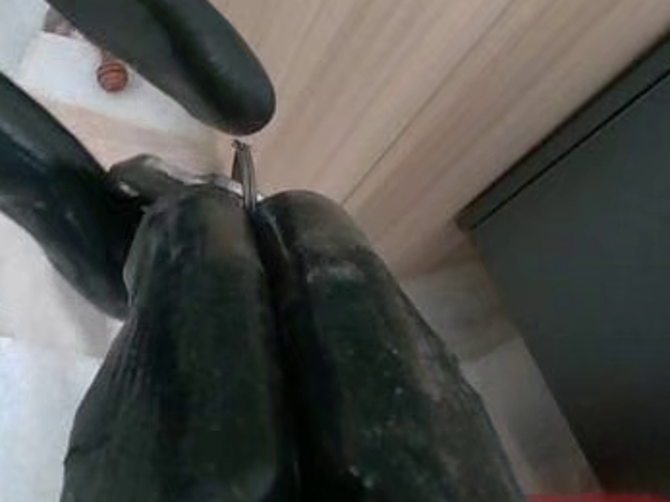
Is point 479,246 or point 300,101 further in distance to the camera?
point 479,246

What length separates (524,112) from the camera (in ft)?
1.995

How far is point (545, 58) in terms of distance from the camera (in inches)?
20.92

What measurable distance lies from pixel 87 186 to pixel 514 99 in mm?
502

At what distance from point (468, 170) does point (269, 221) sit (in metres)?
0.608

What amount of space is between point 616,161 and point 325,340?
610mm

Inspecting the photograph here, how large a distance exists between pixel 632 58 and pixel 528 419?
1.770 ft

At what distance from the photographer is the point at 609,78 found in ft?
2.010

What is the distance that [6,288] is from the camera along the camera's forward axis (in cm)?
79.9

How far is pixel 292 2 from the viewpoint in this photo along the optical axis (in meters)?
0.658

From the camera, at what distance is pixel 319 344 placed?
64mm

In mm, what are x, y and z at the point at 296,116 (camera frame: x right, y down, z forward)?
(-37, -122, 701)

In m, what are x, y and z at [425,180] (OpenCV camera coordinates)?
(0.073, -0.060, 0.663)

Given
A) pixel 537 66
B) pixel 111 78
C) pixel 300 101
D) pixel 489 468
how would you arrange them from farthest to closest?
1. pixel 111 78
2. pixel 300 101
3. pixel 537 66
4. pixel 489 468

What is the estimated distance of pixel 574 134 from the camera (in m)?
0.655

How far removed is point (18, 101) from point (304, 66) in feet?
1.913

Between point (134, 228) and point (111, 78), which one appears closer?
point (134, 228)

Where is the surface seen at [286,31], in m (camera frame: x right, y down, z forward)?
(-0.044, -0.195, 0.680)

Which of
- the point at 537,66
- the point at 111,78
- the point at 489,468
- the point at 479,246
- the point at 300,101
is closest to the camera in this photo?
the point at 489,468

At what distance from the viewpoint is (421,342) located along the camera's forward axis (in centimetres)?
6.7

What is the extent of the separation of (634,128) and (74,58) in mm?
666

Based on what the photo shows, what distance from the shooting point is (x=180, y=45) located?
132mm

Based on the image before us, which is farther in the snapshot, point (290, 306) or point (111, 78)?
point (111, 78)
